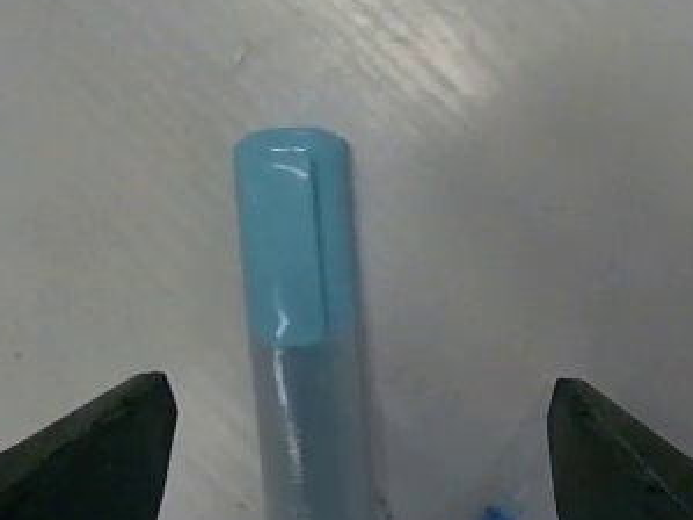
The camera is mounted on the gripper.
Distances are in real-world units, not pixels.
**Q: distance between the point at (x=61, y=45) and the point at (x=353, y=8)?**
6.6 cm

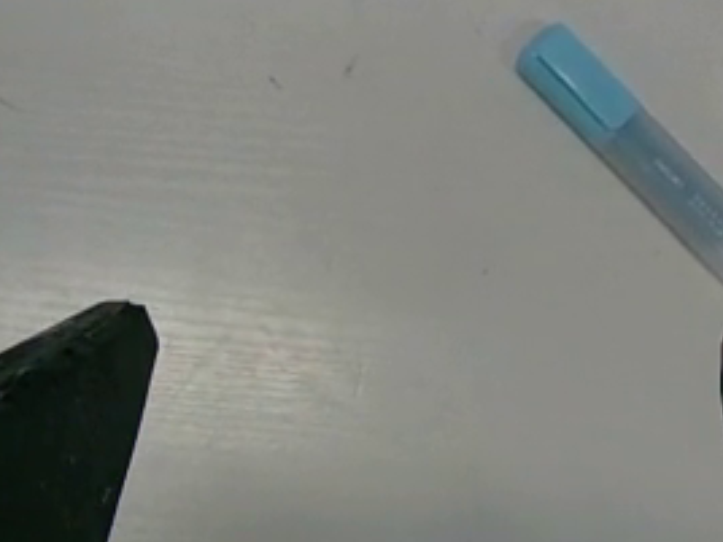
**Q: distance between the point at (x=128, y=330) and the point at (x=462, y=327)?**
22.3 cm

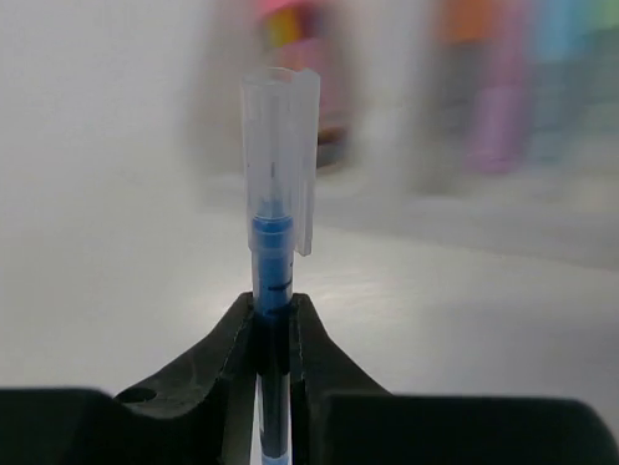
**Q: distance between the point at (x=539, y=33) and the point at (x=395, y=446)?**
29.5 cm

